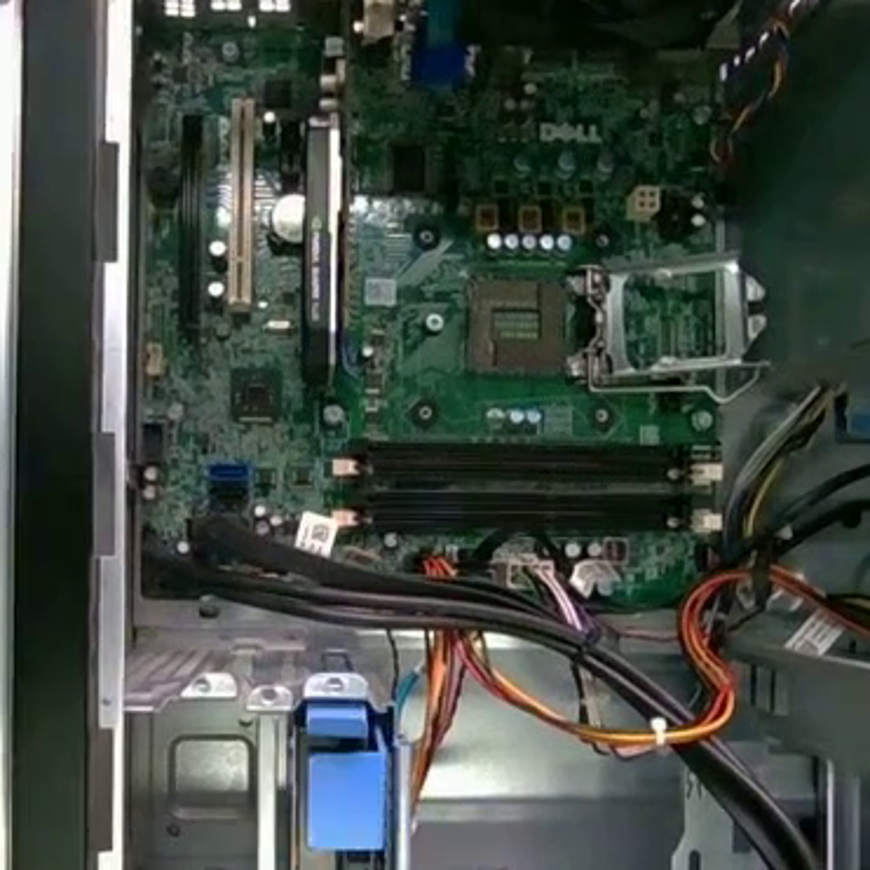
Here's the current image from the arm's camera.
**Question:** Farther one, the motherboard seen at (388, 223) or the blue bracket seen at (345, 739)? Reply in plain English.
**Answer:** Comparing how far the motherboard seen at (388, 223) and the blue bracket seen at (345, 739) are from the camera, the farther is the motherboard.

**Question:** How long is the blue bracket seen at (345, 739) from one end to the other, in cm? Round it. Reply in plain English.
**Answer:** Judging from the image, the blue bracket seen at (345, 739) is about 4 cm long.

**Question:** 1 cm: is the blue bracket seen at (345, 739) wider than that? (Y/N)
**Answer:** Y

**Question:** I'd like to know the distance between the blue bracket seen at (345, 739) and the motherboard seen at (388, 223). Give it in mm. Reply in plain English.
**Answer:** The blue bracket seen at (345, 739) and the motherboard seen at (388, 223) are 234 mm apart.

